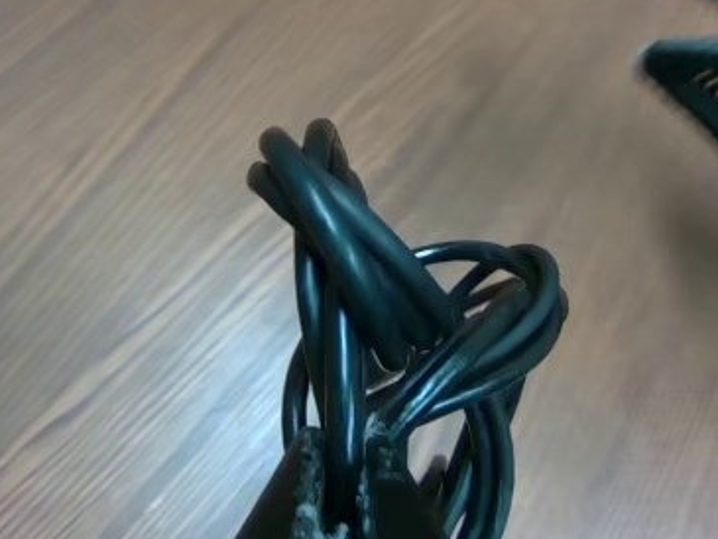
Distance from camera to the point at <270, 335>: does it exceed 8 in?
yes

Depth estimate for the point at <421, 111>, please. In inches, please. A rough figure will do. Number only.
18

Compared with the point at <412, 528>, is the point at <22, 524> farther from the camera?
yes

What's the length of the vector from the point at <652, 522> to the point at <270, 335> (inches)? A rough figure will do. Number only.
10

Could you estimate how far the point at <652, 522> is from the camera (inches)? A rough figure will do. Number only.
14

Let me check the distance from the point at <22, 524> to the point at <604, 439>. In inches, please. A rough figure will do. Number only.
13

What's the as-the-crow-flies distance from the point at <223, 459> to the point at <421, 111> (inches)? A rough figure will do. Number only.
11

